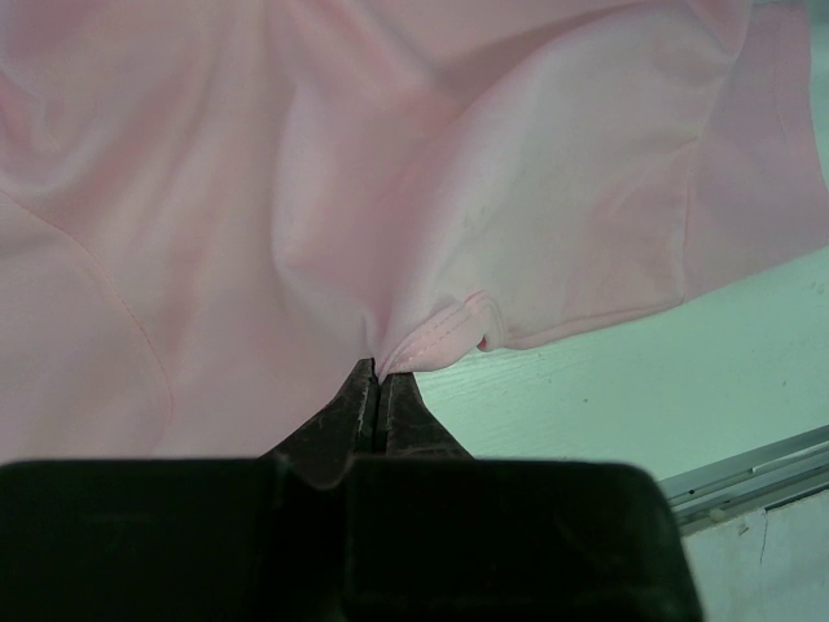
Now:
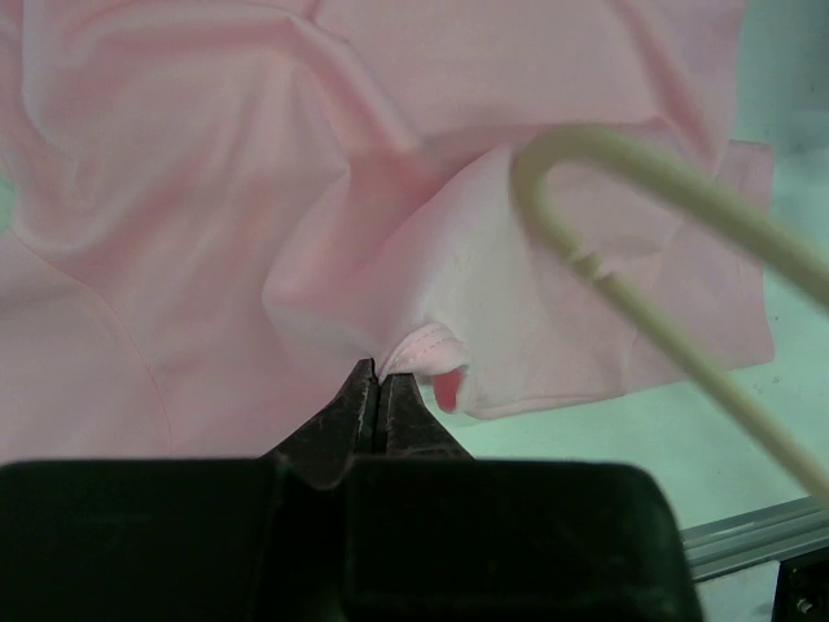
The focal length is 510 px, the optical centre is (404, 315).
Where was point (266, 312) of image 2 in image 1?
[264, 248]
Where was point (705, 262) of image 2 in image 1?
[736, 148]
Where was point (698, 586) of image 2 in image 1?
[776, 512]
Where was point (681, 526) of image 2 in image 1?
[748, 447]
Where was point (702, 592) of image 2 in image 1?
[778, 522]
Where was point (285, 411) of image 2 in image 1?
[298, 351]
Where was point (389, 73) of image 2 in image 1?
out of view
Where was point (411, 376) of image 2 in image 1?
on the gripper
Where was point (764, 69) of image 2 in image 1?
out of view
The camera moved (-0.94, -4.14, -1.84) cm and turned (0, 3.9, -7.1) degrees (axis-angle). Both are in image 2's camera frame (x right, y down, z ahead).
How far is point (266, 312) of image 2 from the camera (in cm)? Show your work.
Same point in image 1: (264, 248)
Lens distortion: small
Without the rotation = (264, 248) rotated by (0, -3.9, 7.1) degrees = (236, 227)
Shift in y = 227 - 312 = -85 px
Pixels from centre = 227 - 315 = -88 px
Depth = (focal length × move down - pixels from centre × move ahead) / shift = (510 × (-4.14) - (-88) × (-1.84)) / (-85) = (-2111.4 - 161.92) / (-85) = -2273.32 / (-85) = 26.7 cm
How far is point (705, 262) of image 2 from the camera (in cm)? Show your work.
Same point in image 1: (736, 148)
Lens distortion: small
Without the rotation = (736, 148) rotated by (0, -3.9, 7.1) degrees = (706, 193)
Shift in y = 193 - 262 = -69 px
Pixels from centre = 193 - 315 = -122 px
Depth = (focal length × move down - pixels from centre × move ahead) / shift = (510 × (-4.14) - (-122) × (-1.84)) / (-69) = (-2111.4 - 224.48) / (-69) = -2335.88 / (-69) = 33.9 cm
